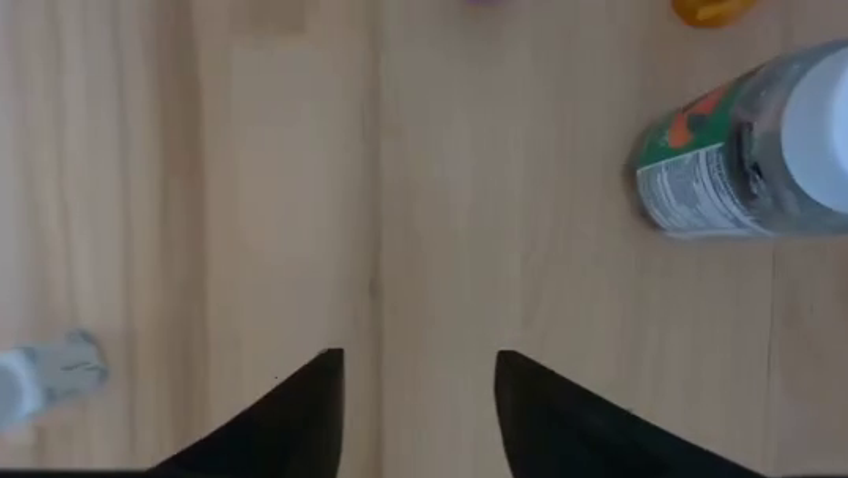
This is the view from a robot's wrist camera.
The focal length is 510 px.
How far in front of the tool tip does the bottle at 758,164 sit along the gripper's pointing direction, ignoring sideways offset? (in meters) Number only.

0.070

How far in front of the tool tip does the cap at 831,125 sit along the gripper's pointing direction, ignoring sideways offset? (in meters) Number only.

0.051

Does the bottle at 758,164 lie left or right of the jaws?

right

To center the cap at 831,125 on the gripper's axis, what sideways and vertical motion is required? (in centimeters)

right by 11.4 / up by 5.0

